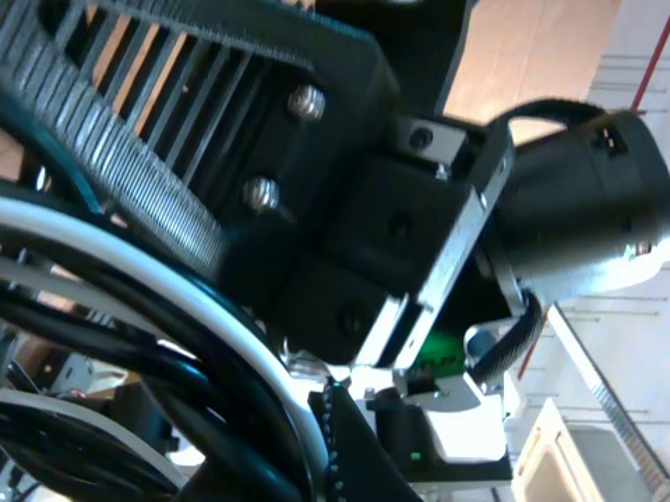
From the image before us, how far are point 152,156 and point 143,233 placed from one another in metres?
0.014

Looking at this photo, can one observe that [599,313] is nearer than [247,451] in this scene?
No

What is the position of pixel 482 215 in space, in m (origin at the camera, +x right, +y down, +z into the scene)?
(0.032, -0.008, 0.103)

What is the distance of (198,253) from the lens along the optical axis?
0.084 m

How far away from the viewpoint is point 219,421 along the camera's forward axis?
69 millimetres

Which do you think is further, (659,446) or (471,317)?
(659,446)

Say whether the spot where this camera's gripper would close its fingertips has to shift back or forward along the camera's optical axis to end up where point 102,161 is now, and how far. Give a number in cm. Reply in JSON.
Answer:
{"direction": "back", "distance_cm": 2.6}

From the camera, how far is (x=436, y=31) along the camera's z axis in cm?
12.3

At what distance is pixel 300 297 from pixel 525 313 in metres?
0.132

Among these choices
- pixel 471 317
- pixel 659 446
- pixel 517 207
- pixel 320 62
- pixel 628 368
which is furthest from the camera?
pixel 628 368

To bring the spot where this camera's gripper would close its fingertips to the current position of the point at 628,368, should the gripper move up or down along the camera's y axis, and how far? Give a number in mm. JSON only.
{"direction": "down", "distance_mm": 794}

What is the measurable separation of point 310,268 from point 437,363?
125 mm

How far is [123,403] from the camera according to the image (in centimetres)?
43.7

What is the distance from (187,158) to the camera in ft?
0.283

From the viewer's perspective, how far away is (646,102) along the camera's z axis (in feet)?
9.364

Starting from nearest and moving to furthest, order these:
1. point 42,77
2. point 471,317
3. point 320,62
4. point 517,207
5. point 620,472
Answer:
1. point 42,77
2. point 320,62
3. point 517,207
4. point 471,317
5. point 620,472

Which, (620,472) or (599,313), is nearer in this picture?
(620,472)

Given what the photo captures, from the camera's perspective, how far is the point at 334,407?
81 mm

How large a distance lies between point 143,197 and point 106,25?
1.06 inches

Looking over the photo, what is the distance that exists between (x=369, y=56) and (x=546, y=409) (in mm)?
3396

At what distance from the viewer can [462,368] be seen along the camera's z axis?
0.197 meters

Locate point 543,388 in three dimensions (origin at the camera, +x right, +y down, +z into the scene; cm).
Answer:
(160.3, 106.3, 361.7)

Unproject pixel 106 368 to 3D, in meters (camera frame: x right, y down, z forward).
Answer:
(-0.287, 0.148, 0.547)

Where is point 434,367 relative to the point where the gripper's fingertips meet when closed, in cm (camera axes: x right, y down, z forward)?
(5.1, 1.7, 10.6)

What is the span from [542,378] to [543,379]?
1.4 centimetres

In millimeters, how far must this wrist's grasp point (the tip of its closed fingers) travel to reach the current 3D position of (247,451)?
30

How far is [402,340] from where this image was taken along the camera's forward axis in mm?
94
